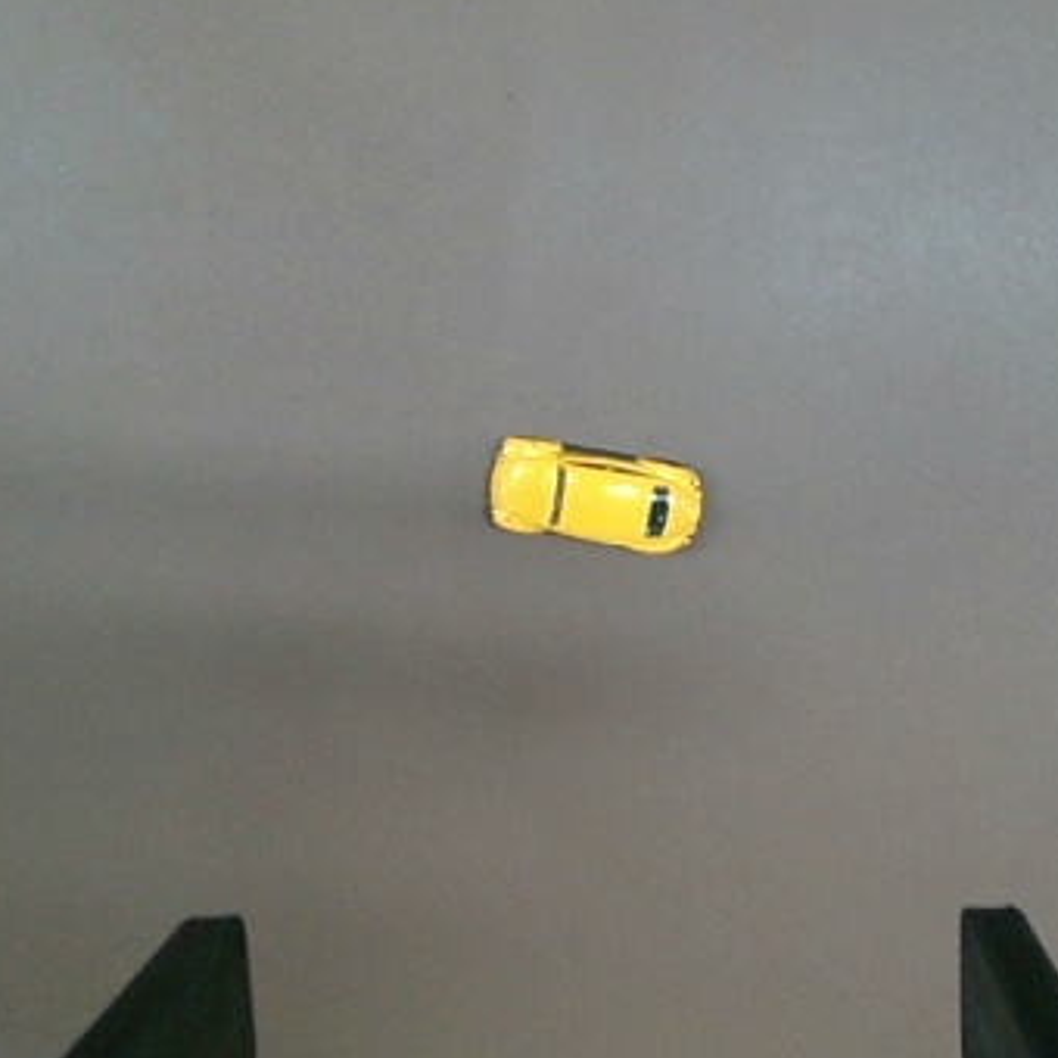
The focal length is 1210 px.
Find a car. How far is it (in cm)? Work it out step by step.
Location: (636, 502)
Edge pixels: (493, 480), (702, 513)
Apparent size = sqrt((702 - 493)**2 + (513 - 480)**2) = 212 px
Real size ~ 10.5 cm
Depth = focal length * real size / apparent size = 1210 * 10.5 / 212 = 59.9 cm
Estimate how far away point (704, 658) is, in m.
0.642
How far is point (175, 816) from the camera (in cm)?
65.7
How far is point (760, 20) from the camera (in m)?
0.597
